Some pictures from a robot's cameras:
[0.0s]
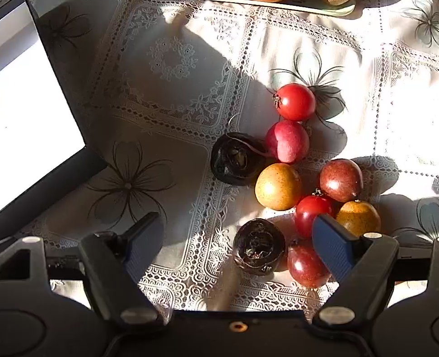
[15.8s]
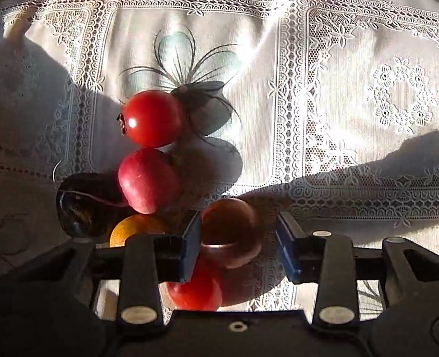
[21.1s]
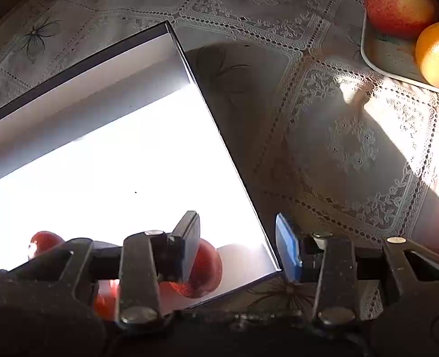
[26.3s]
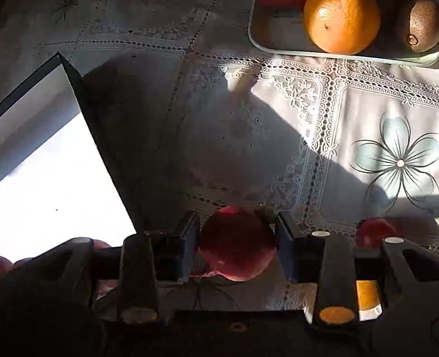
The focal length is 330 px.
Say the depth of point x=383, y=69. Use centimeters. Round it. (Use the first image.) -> 27 cm, roughly.
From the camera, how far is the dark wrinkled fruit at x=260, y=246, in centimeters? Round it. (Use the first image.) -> I'd estimate 24 cm.
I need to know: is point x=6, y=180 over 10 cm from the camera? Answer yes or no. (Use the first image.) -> yes
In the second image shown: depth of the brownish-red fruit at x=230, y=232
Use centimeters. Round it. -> Depth: 15 cm.
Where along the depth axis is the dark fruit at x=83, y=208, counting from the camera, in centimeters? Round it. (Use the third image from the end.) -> Around 18 cm.
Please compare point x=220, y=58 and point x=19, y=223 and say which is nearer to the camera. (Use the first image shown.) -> That would be point x=19, y=223.
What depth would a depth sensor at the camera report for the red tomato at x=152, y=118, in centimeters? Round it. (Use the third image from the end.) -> I'd say 17 cm.
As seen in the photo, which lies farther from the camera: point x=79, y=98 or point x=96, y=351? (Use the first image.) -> Point x=79, y=98 is farther.
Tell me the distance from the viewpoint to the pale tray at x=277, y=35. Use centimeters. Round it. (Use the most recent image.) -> Somewhere near 29 cm.
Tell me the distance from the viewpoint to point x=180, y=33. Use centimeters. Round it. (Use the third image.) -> Maybe 29 cm.
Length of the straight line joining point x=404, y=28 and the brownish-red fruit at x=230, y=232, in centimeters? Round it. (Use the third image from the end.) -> 16 cm or so.
